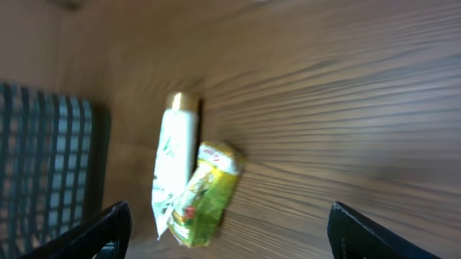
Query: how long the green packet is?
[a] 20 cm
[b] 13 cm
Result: [b]
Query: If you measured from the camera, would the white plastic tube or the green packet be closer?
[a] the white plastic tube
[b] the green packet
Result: [b]
